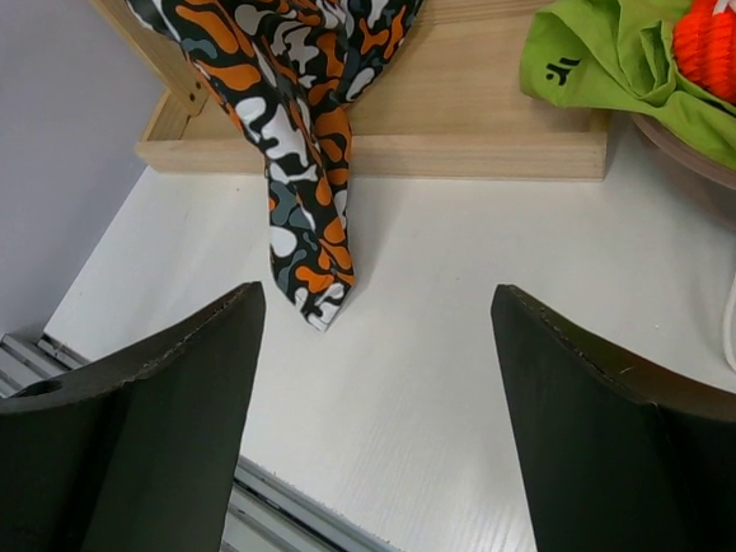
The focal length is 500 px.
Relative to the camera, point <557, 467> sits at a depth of one hundred three millimetres.
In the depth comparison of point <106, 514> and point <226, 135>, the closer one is point <106, 514>.
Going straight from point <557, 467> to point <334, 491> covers three hundred thirty-two millimetres.
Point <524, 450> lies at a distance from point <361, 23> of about five hundred seventy-two millimetres.
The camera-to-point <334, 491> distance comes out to three hundred ninety-nine millimetres.
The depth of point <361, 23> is five hundred eighty-two millimetres.
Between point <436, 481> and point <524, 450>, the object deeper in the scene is point <436, 481>.
